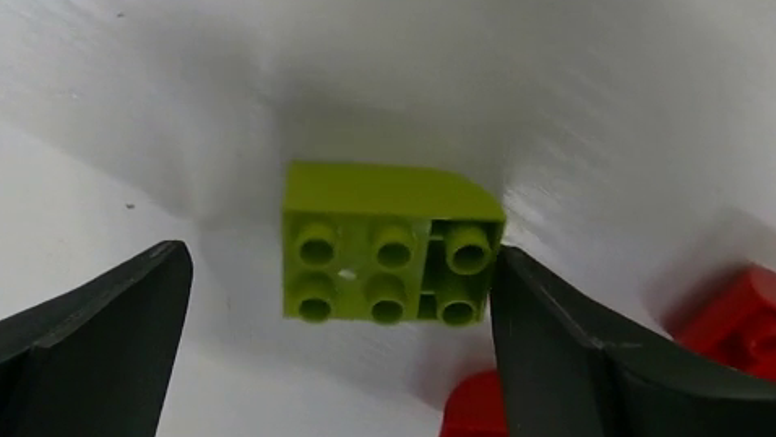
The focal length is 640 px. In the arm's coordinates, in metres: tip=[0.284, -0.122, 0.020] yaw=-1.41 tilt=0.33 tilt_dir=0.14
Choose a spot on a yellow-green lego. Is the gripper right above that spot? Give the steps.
Yellow-green lego: pixel (388, 244)
Going straight down, the gripper lands at: (328, 260)
Error right in the image ≈ 0.013 m
Error up in the image ≈ 0.011 m
Image right, in the arm's axes = (cos(yaw), sin(yaw)) = (cos(-1.41), sin(-1.41)) = (0.160, -0.987)
Image up, in the arm's axes = (-sin(yaw), cos(yaw)) = (0.987, 0.160)
Move = error right * image right + error up * image up = 0.013 * (0.160, -0.987) + 0.011 * (0.987, 0.160) = (0.013, -0.011) m
New position = tip + move = (0.284, -0.122) + (0.013, -0.011) = (0.297, -0.133) m
Distance to move = sqrt(0.013^2 + (-0.011)^2) = 0.017 m
Lined up (within 0.02 m)? 0.017 < 0.02, so yes
